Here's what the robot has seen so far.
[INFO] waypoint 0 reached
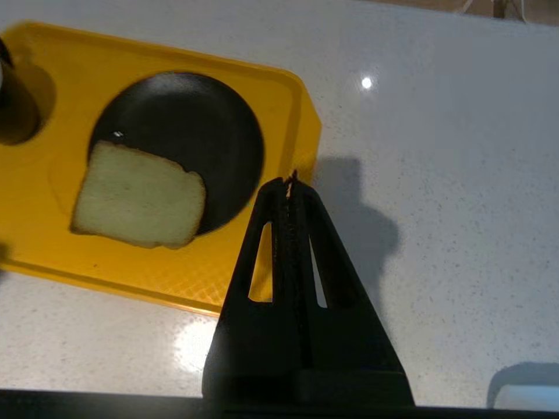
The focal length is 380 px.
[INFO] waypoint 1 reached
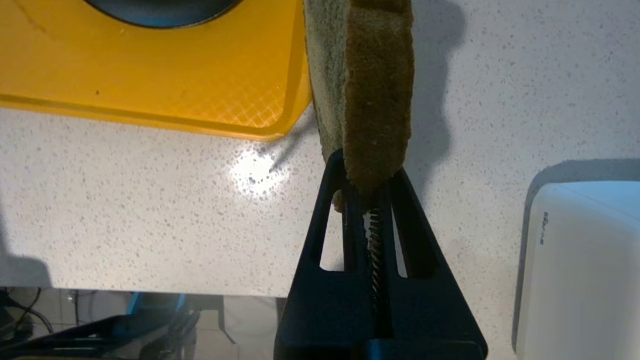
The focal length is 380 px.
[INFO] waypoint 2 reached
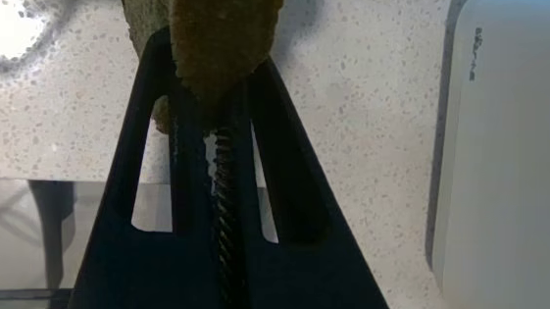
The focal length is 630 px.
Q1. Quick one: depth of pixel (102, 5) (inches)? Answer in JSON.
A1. {"result_in": 14.9}

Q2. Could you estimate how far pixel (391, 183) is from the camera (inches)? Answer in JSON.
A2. {"result_in": 19.2}

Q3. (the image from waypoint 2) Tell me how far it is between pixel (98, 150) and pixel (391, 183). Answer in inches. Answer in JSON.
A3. {"result_in": 8.3}

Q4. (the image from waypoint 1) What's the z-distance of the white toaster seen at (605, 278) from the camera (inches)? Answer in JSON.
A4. {"result_in": 11.6}

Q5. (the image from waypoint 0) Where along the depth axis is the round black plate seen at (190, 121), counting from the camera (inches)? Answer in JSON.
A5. {"result_in": 17.0}

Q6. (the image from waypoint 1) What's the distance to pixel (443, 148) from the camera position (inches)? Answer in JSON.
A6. {"result_in": 15.4}

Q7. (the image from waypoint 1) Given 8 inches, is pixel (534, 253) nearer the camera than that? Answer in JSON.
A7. {"result": false}

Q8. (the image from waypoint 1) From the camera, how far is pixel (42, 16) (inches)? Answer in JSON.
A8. {"result_in": 13.6}

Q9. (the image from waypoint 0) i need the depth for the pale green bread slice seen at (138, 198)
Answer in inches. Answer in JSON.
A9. {"result_in": 15.5}

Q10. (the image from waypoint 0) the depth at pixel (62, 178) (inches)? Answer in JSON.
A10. {"result_in": 16.6}

